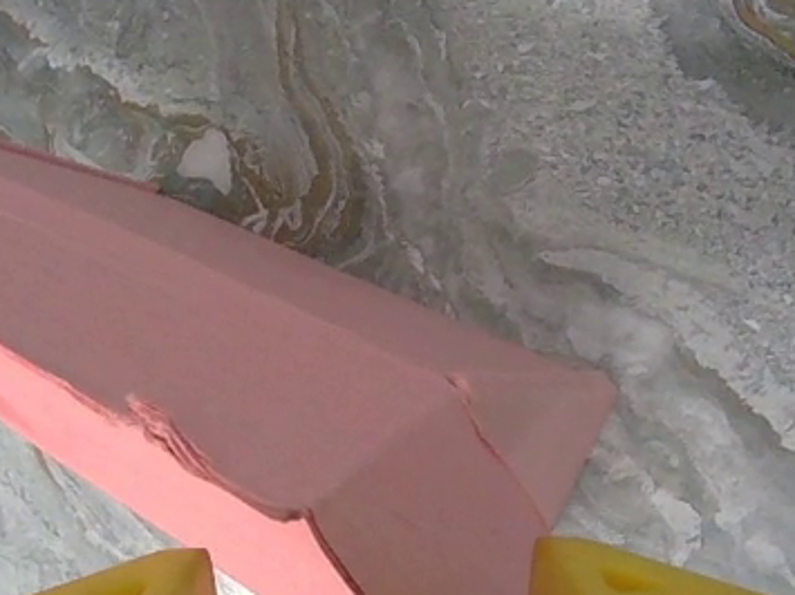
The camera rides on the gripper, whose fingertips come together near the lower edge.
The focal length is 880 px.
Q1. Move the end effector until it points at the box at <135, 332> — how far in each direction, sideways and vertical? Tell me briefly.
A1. Correction is 3.2 centimetres left and 1.1 centimetres up.

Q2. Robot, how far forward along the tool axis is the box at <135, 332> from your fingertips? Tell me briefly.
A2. Roughly 3.4 centimetres ahead of the tips.

